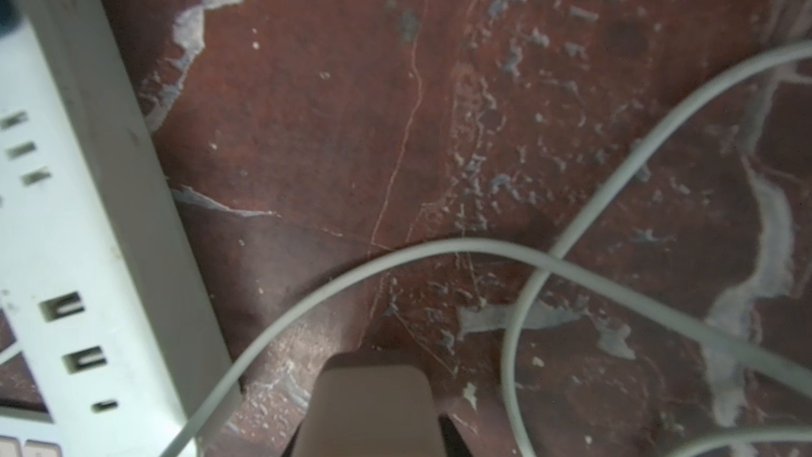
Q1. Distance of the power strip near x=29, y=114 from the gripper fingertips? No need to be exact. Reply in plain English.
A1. Straight-line range from the fingertips to the power strip near x=29, y=114: 11 cm.

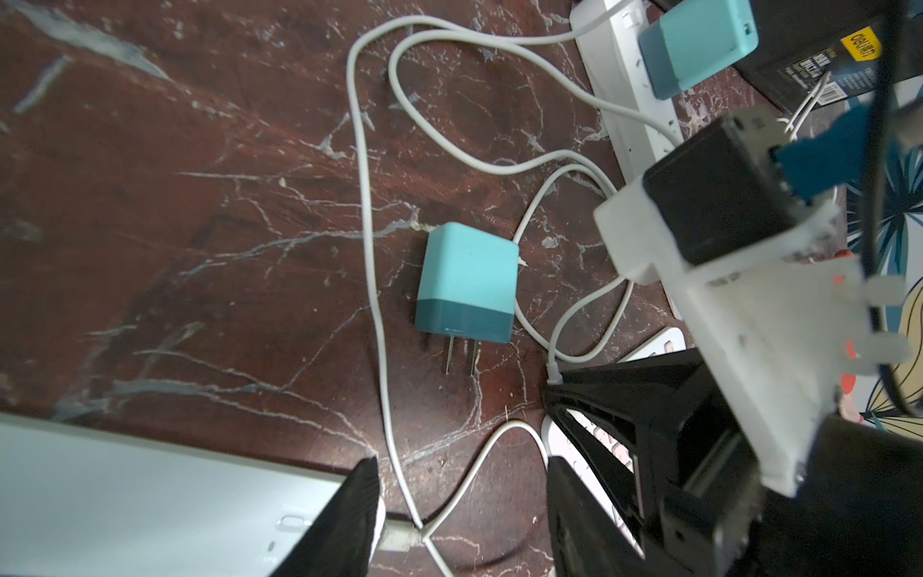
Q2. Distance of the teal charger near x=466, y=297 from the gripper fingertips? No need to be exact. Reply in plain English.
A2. Straight-line range from the fingertips to the teal charger near x=466, y=297: 6 cm.

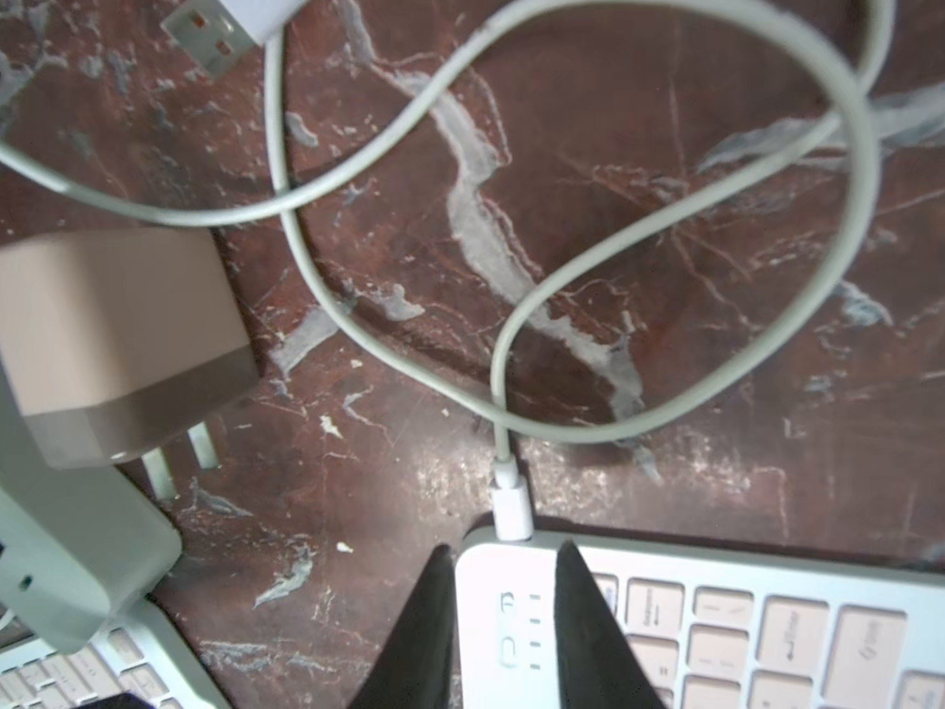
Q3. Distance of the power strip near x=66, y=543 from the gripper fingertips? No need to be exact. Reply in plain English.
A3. Straight-line range from the fingertips to the power strip near x=66, y=543: 13 cm.

